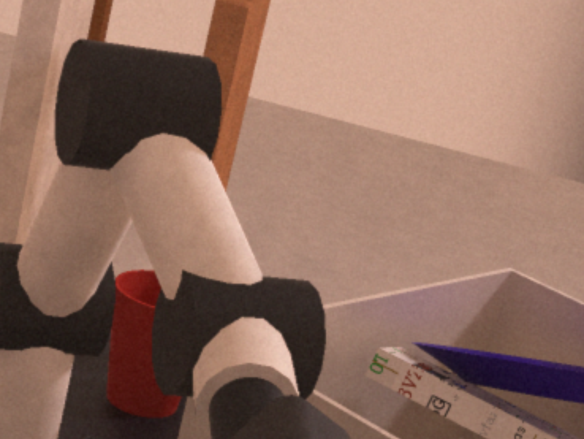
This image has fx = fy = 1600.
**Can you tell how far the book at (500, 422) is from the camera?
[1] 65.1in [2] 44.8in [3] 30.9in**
[2]

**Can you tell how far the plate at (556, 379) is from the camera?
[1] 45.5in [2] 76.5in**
[1]

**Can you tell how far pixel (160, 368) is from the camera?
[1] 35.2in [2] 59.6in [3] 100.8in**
[1]

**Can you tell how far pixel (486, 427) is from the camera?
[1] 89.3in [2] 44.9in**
[2]

